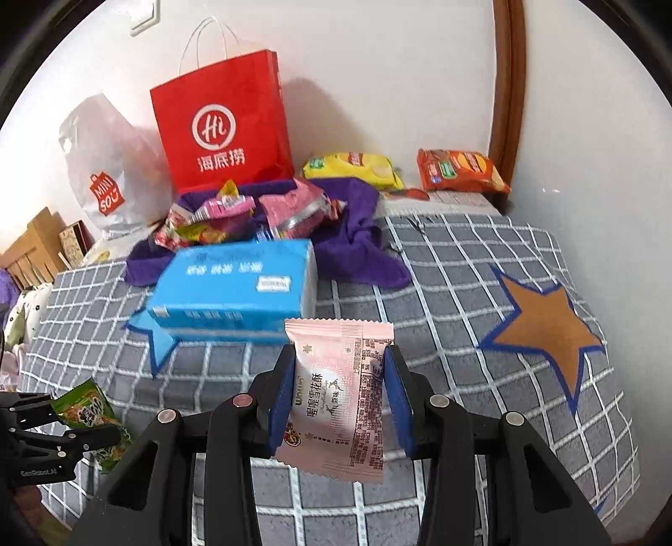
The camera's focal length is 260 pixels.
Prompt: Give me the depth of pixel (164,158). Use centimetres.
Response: 39.9 cm

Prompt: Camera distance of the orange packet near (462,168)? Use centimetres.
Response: 43.7 cm

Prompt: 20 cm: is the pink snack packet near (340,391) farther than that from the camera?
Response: no

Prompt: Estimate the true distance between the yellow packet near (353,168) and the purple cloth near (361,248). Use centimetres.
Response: 23.9 cm

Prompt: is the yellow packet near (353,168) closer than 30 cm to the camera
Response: no

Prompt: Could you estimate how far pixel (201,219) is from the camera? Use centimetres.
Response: 27.5 cm

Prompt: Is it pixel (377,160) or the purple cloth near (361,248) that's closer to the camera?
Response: the purple cloth near (361,248)

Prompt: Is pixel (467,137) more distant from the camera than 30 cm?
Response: yes

